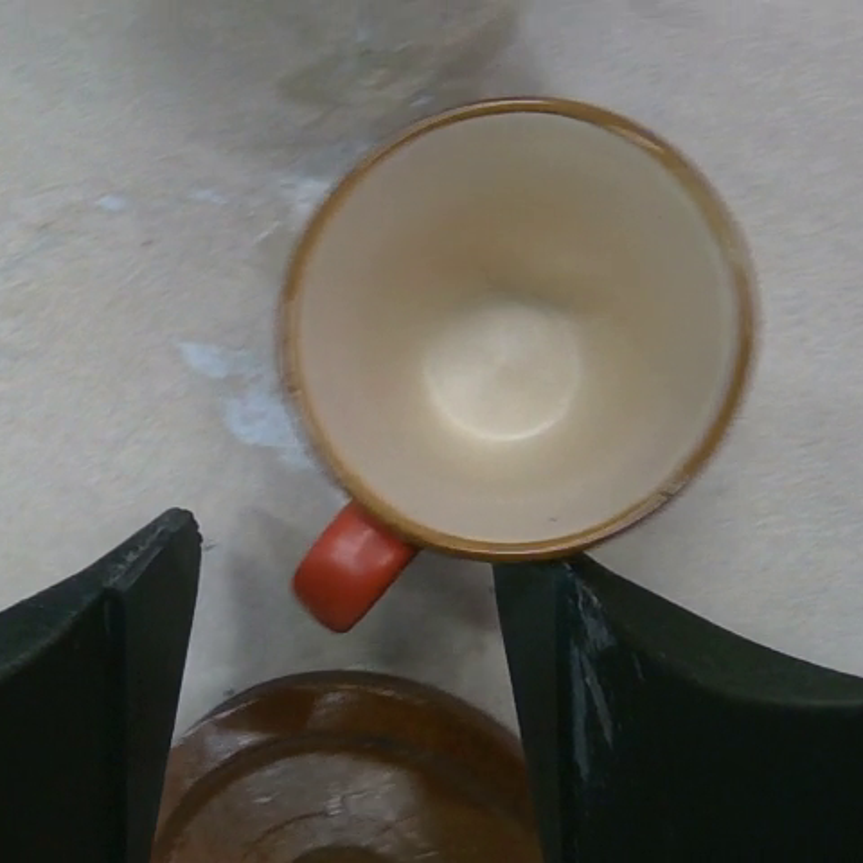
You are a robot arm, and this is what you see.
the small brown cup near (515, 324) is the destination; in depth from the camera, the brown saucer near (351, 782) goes closer
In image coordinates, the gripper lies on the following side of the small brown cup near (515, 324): left.
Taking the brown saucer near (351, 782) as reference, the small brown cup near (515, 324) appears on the right side in the photo.
